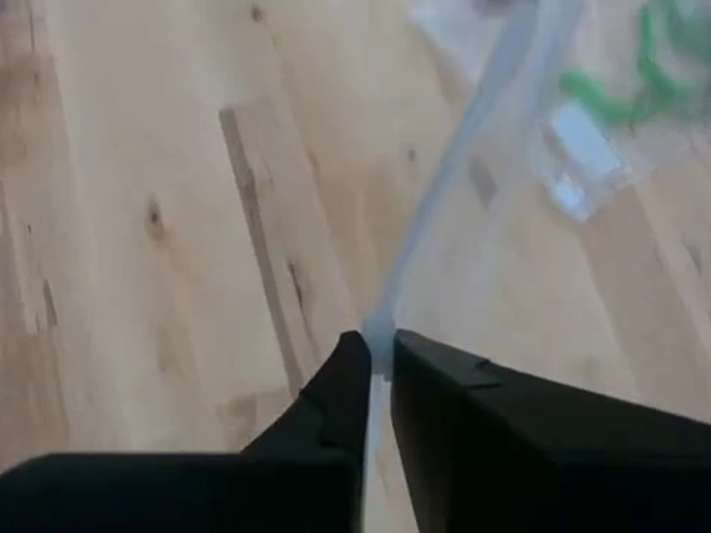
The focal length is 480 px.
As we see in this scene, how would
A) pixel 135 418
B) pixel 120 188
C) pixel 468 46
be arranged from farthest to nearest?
pixel 468 46 > pixel 120 188 > pixel 135 418

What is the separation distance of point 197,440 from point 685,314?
0.883 ft

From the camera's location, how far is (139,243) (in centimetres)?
26.5

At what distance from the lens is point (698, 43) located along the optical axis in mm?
300

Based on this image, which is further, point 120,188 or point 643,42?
point 643,42

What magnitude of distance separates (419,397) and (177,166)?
0.798ft

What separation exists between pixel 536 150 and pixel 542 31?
0.255ft

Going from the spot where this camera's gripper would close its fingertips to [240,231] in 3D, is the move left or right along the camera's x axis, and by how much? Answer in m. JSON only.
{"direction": "left", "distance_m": 0.068}

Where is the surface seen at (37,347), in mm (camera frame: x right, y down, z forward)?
(-175, 44, 251)

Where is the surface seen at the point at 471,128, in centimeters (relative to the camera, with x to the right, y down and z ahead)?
(6.7, -8.1, 28.5)

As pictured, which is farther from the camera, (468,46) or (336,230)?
(468,46)

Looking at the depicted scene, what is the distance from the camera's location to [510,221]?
276 mm

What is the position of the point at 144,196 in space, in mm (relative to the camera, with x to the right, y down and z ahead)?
(-122, -41, 270)

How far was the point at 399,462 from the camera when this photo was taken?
0.815ft

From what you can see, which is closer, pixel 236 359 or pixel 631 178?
pixel 236 359

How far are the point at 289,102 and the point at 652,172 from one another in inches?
8.37

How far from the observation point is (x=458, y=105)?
0.29 metres

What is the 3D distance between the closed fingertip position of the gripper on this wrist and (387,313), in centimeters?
15.4

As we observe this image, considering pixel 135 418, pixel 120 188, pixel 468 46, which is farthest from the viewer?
pixel 468 46

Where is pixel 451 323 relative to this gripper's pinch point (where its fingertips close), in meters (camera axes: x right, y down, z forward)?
(0.048, 0.012, 0.154)

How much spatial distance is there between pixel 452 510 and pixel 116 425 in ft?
0.77

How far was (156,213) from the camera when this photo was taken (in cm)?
26.8

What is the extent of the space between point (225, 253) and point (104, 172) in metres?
0.09

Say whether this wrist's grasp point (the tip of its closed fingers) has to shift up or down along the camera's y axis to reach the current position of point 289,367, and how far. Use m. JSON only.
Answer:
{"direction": "down", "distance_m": 0.035}

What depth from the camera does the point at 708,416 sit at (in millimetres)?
260

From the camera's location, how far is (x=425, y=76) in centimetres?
29.1

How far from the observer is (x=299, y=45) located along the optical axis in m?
0.29
